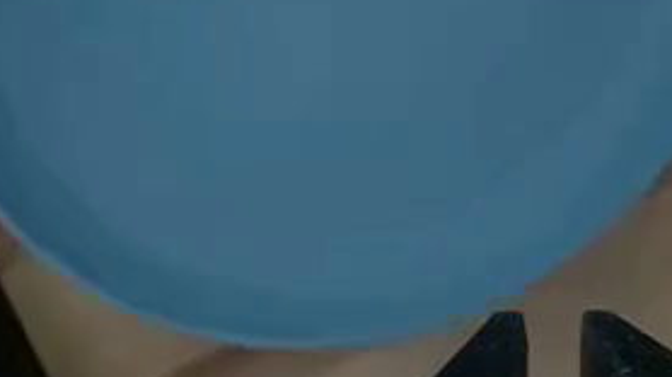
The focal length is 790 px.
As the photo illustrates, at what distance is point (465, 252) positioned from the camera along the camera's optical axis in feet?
0.483

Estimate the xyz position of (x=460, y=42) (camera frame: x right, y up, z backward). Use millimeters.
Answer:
(26, 30, -160)

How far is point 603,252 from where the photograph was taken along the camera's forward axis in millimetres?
159

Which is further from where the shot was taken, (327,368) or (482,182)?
(327,368)

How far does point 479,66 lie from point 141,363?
103 millimetres

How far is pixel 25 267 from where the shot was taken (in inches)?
7.94

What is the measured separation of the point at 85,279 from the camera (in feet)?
0.532

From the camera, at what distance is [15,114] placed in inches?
6.86

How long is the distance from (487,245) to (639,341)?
0.198 feet

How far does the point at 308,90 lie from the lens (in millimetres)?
169

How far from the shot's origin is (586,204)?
13.9cm

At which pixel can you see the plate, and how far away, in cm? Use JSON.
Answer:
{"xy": [344, 42], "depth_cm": 16.8}

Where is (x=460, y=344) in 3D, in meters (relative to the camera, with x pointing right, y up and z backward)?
(0.027, -0.034, -0.166)

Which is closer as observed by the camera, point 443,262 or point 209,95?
point 443,262

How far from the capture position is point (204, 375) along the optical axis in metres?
0.184

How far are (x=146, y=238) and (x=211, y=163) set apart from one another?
0.065ft

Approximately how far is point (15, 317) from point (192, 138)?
2.62 inches
